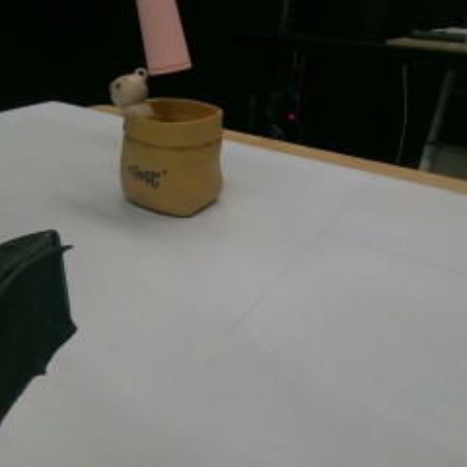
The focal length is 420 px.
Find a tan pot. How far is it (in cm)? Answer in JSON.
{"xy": [172, 158], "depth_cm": 31.2}
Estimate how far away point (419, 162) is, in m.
1.629
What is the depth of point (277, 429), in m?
0.176
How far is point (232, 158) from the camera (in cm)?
46.5
